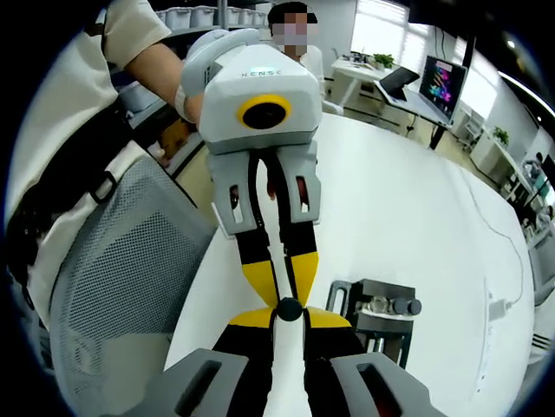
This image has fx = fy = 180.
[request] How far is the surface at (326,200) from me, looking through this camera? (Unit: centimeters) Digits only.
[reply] 30.9
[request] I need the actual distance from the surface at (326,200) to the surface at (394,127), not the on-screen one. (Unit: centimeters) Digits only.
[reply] 268.3
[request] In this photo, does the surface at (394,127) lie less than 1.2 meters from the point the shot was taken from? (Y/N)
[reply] N
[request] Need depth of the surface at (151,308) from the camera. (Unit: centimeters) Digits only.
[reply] 19.1
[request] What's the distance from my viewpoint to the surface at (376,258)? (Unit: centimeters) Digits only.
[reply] 25.2
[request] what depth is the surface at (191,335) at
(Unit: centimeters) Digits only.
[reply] 18.4
